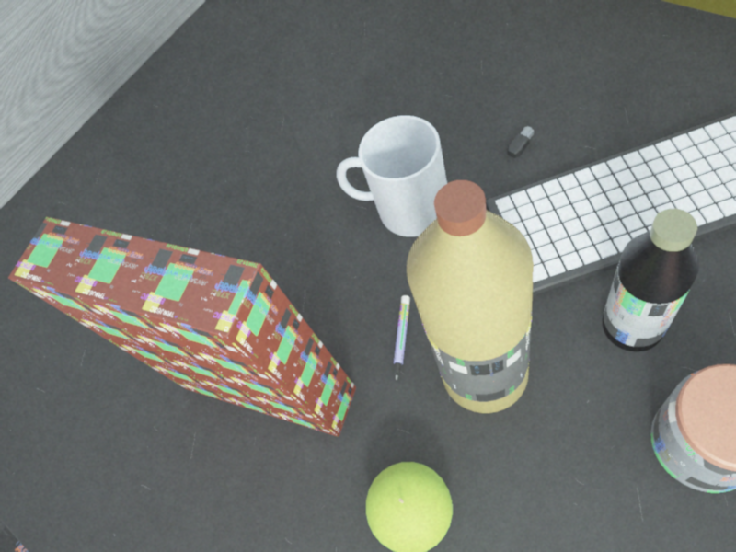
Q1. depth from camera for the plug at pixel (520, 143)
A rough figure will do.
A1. Estimated at 29 in.

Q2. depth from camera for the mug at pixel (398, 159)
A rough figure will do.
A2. Estimated at 28 in.

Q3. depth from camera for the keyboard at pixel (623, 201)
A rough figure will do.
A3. Estimated at 26 in.

